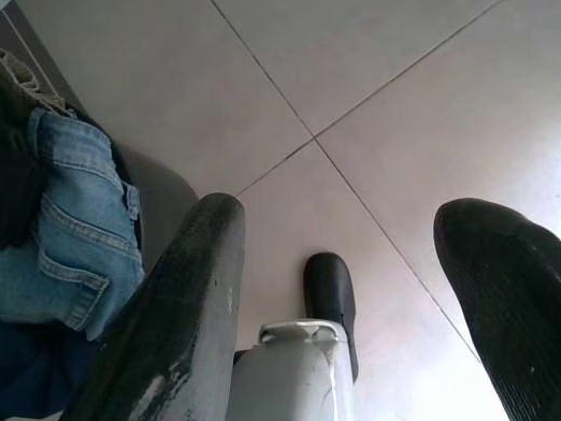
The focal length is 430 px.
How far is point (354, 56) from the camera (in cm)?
64.9
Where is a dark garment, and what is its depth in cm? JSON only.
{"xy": [18, 369], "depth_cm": 37.5}
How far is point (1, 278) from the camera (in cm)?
35.6
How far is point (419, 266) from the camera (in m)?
0.623
